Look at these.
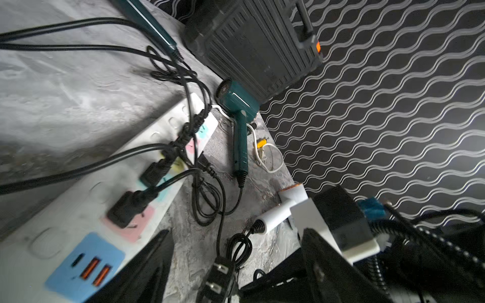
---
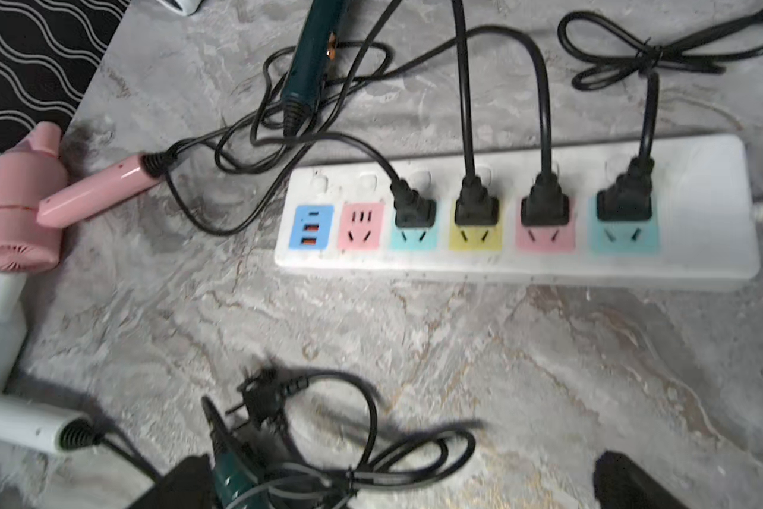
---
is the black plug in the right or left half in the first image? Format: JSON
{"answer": "left"}
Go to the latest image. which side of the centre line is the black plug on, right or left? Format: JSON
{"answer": "right"}
